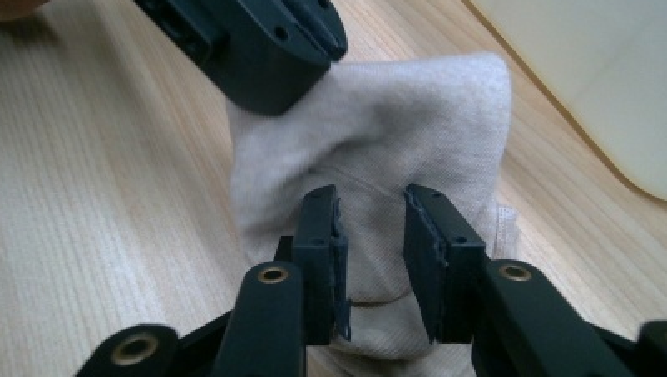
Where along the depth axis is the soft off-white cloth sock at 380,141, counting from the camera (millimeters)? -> 84 mm
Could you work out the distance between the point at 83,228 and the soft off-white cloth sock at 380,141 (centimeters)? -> 10.1 cm
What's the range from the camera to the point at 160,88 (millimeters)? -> 146 mm
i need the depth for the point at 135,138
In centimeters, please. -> 13.4 cm
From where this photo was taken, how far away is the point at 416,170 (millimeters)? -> 87 mm
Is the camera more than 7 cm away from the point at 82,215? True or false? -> true
